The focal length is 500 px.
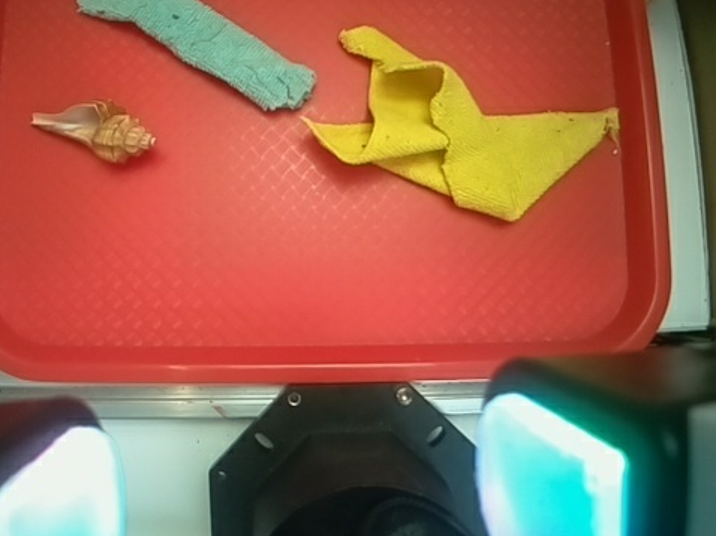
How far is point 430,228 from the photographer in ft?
0.935

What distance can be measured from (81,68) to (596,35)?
310mm

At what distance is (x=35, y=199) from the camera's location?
0.258 meters

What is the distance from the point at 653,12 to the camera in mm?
315

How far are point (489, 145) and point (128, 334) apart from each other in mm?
228

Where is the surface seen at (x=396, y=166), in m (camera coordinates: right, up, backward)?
(0.022, 0.056, -0.279)

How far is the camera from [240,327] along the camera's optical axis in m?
0.271

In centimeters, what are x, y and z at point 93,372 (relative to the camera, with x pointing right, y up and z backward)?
(-14.1, -5.6, -25.1)

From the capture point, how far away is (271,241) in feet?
0.897

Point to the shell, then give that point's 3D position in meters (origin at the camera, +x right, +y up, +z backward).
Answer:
[98, 129], at (-0.134, 0.072, -0.241)

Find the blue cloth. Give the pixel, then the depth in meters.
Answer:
(196, 29), 0.262 meters

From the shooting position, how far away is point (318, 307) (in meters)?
0.276

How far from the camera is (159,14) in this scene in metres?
0.261

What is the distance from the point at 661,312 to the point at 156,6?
336 mm

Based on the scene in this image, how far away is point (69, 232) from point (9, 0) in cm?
14.8

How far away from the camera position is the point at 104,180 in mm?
263
